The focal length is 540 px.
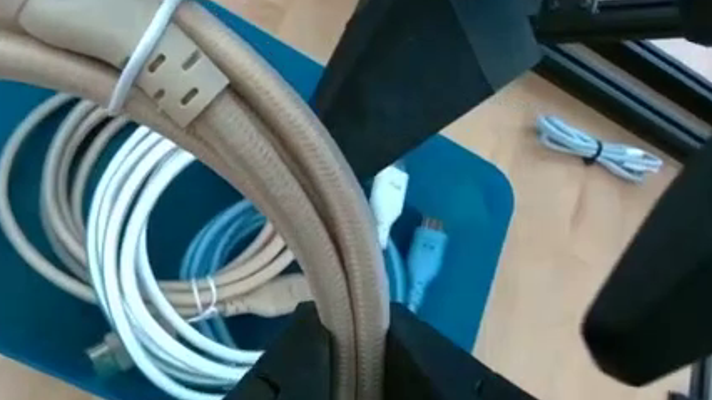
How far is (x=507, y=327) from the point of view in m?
0.36

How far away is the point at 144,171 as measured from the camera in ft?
0.74

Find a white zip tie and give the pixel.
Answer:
(159, 25)

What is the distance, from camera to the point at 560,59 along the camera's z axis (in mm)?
430

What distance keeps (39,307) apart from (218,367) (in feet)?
0.29

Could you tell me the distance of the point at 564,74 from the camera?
1.423 ft

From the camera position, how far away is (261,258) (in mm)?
250

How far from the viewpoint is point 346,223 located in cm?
8.7

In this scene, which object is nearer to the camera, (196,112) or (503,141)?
(196,112)

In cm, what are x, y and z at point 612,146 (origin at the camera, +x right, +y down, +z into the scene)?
(19.3, -4.0, 43.3)

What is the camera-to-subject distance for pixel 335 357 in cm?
9.0

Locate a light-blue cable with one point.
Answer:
(425,255)

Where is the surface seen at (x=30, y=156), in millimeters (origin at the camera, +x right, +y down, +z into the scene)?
(-154, -21, 242)

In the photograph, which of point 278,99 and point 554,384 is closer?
point 278,99

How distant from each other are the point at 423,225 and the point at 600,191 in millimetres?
187

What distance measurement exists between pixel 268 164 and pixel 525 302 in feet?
1.05

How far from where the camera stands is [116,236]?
216 millimetres

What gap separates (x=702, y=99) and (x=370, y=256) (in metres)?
0.48

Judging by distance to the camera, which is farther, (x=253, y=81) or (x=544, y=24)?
(x=544, y=24)
